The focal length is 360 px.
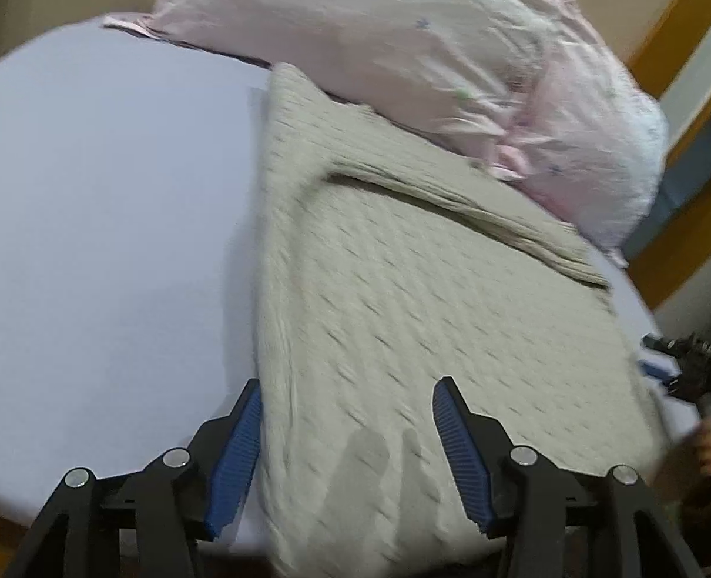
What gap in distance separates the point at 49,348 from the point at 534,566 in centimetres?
13.7

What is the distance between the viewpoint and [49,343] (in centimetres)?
8.3

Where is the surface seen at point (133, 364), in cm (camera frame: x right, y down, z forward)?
(-7.1, 2.4, 9.7)

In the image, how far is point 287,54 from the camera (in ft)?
1.06

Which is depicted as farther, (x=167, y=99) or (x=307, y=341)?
(x=167, y=99)

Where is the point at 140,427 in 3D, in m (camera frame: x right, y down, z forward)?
(-0.063, 0.040, 0.087)

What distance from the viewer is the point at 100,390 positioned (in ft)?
0.28

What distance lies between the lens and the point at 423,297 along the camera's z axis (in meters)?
0.20

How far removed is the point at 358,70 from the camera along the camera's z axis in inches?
13.77

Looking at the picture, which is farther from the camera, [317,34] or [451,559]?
[317,34]

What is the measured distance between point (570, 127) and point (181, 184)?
0.58 metres

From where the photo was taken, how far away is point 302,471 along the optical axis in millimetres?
103

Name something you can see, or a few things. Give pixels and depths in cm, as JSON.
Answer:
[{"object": "beige knitted garment", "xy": [412, 295], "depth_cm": 19.6}, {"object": "pink flowered pillow", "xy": [383, 31], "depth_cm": 32.0}, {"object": "lavender bed sheet", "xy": [60, 236], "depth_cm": 10.7}]

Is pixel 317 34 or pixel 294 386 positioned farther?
pixel 317 34

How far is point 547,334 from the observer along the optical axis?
255 mm

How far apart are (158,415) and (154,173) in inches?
4.96

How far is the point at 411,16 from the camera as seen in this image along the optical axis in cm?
31.7

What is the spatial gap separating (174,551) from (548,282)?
1.164 feet
